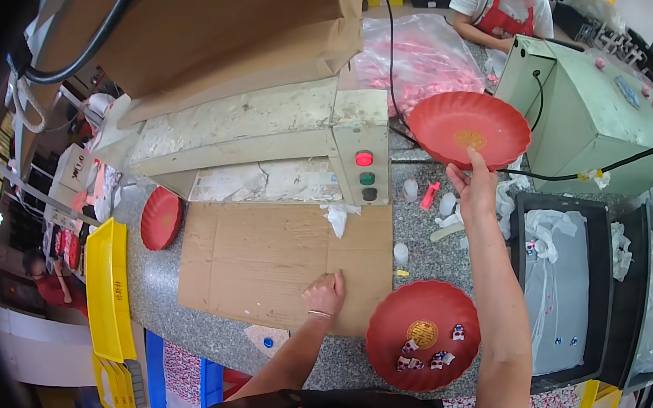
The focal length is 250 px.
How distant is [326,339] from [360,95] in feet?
1.694

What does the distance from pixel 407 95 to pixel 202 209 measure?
0.698m

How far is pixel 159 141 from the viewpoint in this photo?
1.610 feet

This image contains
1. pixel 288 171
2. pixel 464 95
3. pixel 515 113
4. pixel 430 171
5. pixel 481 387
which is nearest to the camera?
pixel 481 387

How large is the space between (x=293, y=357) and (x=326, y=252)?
28.4 cm

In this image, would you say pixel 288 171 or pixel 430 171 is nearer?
pixel 430 171

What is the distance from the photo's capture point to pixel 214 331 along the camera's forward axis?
615 millimetres

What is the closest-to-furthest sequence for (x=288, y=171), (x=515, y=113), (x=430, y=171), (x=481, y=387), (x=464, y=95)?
(x=481, y=387) → (x=515, y=113) → (x=464, y=95) → (x=430, y=171) → (x=288, y=171)

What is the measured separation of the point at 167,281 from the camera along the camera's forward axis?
0.721m

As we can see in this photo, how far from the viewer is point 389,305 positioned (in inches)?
19.02

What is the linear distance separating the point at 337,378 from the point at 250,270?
0.353m

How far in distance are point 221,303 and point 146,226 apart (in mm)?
468

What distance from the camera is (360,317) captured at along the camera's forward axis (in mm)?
516

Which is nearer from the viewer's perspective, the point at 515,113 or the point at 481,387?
the point at 481,387

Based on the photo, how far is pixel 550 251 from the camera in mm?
401

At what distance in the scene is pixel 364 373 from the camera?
0.479m

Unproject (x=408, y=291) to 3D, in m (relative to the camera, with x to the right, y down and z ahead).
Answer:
(0.168, 0.184, 0.483)

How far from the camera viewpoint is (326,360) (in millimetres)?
511

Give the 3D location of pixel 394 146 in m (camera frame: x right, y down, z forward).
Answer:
(0.183, -0.159, 0.651)

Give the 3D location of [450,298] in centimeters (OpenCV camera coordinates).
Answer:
(26.8, 20.8, 47.3)

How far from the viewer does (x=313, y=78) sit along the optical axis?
0.398 meters

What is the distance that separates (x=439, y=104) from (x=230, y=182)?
2.017 ft
